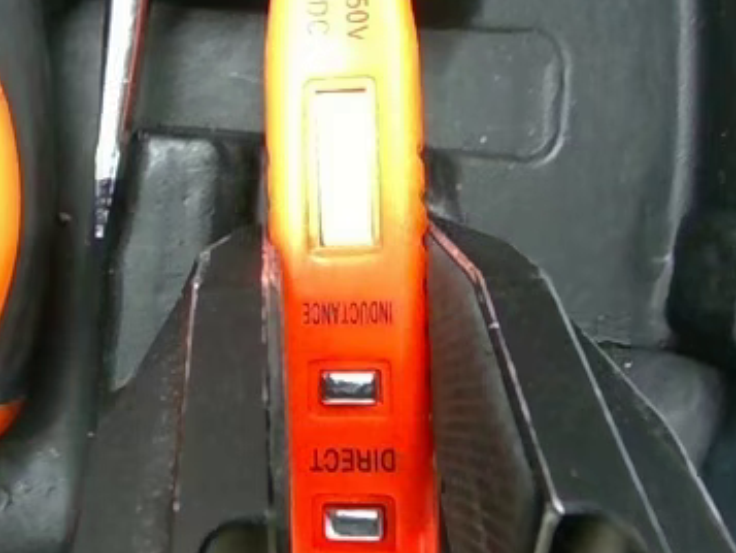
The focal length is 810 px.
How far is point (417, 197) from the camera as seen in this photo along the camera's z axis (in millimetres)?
95

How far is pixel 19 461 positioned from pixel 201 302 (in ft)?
0.160

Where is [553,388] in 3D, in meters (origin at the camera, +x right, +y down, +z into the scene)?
(0.015, 0.009, 0.067)

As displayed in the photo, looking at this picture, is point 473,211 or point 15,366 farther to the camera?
point 473,211

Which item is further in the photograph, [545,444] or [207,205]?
[207,205]

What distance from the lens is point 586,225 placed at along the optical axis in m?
0.120

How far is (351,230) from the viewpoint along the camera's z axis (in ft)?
0.302

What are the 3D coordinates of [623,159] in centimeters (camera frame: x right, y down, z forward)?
(3.7, -1.7, 12.1)

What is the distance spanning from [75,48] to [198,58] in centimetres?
1.6

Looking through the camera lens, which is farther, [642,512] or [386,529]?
[386,529]

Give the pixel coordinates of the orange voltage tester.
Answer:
(341, 27)

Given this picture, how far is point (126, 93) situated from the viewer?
0.097 metres

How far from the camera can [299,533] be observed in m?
0.094

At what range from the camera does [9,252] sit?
91mm

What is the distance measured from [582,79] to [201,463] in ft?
0.276

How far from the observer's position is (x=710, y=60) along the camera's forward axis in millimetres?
118

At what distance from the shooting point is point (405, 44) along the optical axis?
0.308 feet
